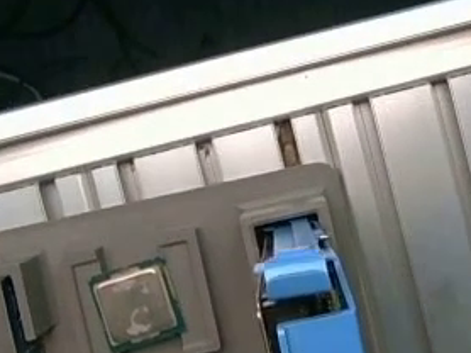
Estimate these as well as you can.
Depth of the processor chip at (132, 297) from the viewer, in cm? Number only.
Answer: 31.0
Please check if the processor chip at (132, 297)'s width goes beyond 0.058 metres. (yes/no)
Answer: no
